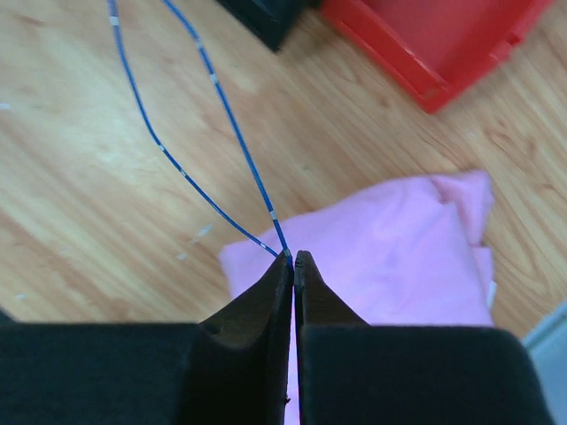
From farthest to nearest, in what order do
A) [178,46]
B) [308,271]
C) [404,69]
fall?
[178,46], [404,69], [308,271]

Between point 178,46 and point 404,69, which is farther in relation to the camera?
point 178,46

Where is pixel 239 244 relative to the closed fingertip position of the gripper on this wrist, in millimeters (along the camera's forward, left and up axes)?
(169, 41, -8)

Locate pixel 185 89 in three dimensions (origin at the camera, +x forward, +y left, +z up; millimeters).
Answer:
(324, 81, 103)

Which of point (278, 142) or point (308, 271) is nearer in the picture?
point (308, 271)

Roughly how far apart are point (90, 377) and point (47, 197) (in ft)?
1.19

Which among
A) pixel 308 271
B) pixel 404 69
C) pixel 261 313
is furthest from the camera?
pixel 404 69

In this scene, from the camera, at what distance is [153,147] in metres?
0.33

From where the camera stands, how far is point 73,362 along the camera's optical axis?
1.31 inches

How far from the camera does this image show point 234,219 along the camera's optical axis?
1.118 feet

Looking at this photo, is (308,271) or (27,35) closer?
(308,271)

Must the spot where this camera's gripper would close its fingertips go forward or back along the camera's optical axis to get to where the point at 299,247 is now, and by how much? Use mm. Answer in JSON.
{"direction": "forward", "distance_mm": 167}

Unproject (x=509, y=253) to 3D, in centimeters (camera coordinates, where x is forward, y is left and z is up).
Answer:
(34.1, -21.3, -3.9)

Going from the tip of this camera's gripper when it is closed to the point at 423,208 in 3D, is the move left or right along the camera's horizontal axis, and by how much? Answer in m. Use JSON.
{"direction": "right", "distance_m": 0.107}

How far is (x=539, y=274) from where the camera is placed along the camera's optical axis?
344 mm

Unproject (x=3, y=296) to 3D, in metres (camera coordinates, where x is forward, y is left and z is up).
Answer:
(0.355, 0.247, -0.074)

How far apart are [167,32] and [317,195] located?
7.20 inches

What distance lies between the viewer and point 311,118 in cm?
32.6

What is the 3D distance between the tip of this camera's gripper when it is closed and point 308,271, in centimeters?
3.1

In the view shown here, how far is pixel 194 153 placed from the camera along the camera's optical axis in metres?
0.33

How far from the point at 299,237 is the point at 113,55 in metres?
0.21

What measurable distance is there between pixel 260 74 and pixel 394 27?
0.391 feet

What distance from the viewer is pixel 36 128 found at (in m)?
0.33

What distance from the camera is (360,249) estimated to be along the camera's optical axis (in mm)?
317

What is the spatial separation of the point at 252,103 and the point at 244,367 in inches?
11.78

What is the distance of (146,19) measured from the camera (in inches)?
12.42

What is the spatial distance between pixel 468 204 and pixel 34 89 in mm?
373
